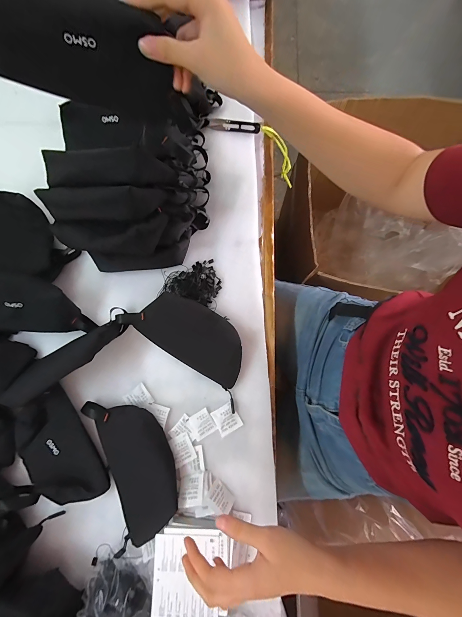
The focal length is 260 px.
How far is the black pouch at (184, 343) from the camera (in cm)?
43.0
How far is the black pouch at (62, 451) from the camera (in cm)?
41.1
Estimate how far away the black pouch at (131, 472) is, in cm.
39.1
